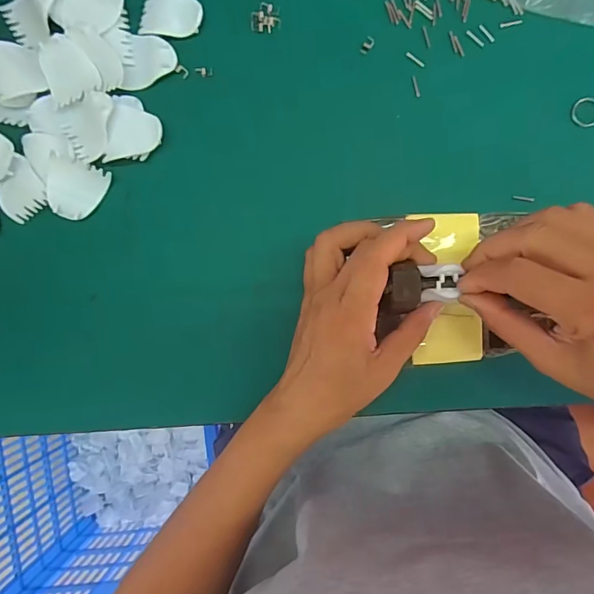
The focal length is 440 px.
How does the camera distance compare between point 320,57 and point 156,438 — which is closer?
point 320,57

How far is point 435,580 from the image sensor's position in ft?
0.70

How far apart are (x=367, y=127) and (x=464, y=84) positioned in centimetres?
7.9

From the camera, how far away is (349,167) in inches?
14.18

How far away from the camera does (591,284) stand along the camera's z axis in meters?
0.20

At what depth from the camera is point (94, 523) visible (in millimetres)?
1048

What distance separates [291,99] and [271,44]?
3.9 centimetres

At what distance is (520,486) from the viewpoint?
0.30m

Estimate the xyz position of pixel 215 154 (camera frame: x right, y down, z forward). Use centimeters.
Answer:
(-6.2, -11.0, 35.2)

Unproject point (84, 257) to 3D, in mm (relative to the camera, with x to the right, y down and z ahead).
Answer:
(-161, -30, 354)

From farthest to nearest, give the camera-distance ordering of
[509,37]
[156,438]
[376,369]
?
[156,438]
[509,37]
[376,369]

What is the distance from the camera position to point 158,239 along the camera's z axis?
36.6 cm

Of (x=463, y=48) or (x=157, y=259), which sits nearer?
(x=463, y=48)

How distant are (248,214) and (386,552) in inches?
10.46

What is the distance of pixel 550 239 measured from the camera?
0.720 ft

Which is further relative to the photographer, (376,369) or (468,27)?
(468,27)

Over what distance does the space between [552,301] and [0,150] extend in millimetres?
371

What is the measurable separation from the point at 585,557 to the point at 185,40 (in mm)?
407

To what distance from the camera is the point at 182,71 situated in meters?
0.34

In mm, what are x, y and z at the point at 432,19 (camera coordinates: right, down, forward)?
(99, -202, 319)

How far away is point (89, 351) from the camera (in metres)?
0.37

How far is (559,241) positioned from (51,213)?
34.0 centimetres

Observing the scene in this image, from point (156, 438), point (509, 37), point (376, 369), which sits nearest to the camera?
point (376, 369)
